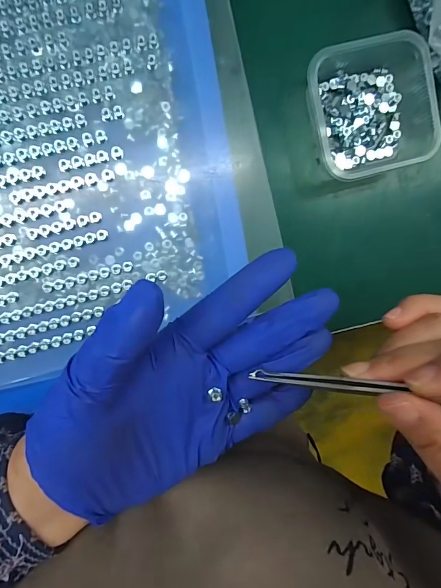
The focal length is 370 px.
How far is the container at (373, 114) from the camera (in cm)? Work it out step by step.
Edge pixels: (360, 39), (387, 171)
Real span ≈ 9.0 cm
Span in the image = sqrt((387 - 360)^2 + (171 - 39)^2) = 135 px
Depth = focal length * real span / span in the image = 370 * 9.0 / 135 = 24.7 cm
